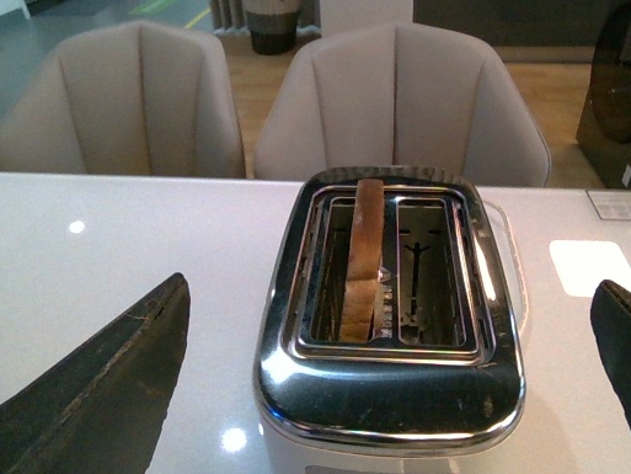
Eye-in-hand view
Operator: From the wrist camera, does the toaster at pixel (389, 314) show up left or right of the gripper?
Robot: Right
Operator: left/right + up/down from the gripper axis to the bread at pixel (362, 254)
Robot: 0.1 cm left; 10.9 cm down
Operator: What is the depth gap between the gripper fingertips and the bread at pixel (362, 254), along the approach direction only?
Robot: Around 15.1 cm
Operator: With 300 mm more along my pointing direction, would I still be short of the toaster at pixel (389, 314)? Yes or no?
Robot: No
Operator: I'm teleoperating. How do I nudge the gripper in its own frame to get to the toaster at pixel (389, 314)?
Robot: 1.6 cm right; 14.5 cm down; 13.9 cm forward
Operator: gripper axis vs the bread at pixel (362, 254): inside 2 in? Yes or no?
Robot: No
